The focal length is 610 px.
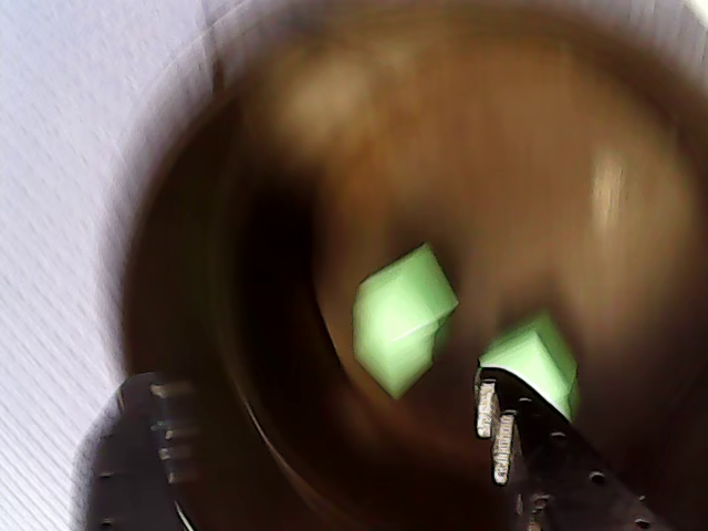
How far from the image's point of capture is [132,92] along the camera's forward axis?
22.8 cm

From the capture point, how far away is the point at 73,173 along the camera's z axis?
23.1cm

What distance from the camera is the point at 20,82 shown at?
0.23 metres

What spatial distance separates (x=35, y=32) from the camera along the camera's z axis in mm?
223

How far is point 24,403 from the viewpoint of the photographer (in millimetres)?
237

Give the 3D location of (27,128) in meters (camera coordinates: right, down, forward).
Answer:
(-0.175, -0.063, 0.227)

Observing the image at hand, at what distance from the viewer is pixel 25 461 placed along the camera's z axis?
0.24 metres

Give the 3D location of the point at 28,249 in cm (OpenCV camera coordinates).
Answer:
(-17.3, -0.6, 23.3)

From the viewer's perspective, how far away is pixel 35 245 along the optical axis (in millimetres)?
233

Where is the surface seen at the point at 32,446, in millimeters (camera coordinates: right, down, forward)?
(-184, 93, 237)

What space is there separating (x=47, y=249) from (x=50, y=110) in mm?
65

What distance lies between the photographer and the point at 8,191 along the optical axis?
23.0 cm

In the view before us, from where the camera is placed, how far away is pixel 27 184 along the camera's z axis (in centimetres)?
23.0
